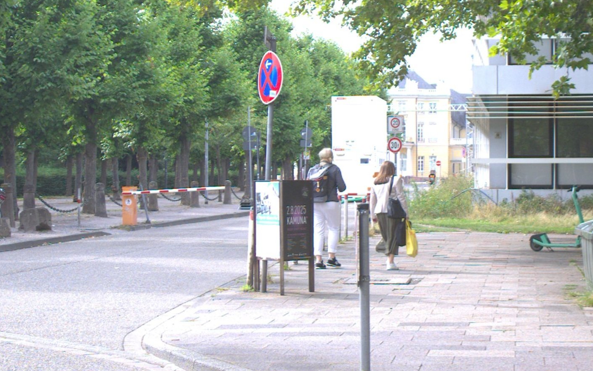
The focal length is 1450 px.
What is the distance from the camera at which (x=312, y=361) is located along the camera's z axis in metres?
10.0

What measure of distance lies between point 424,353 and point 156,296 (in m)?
6.85

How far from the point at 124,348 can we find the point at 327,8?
1920 cm

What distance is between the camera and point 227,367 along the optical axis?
32.4ft

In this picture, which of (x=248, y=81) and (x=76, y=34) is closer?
(x=76, y=34)

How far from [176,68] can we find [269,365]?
119 feet

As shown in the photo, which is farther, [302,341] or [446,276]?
[446,276]

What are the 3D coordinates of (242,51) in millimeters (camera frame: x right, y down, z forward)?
(-2725, -6687, 72661)

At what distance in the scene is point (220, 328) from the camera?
13.1 metres

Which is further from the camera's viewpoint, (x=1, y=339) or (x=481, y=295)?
(x=481, y=295)

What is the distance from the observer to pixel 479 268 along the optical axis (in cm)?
2108

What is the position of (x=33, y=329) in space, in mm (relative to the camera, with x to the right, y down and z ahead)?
(-2387, 1293, 13035)

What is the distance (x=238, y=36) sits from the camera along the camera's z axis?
60.6m

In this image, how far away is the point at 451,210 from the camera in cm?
4322

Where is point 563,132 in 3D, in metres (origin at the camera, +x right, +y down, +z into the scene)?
(8.05, -1.60, 43.85)

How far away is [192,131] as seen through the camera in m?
60.2

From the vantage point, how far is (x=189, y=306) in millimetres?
15738

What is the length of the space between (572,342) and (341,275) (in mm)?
8279

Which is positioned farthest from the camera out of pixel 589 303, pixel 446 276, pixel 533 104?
pixel 533 104

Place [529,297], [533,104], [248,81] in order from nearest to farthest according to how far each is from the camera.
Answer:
[529,297] → [533,104] → [248,81]

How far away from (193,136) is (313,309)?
45.6m

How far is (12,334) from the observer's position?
1271 centimetres

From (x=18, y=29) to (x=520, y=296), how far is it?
80.1ft
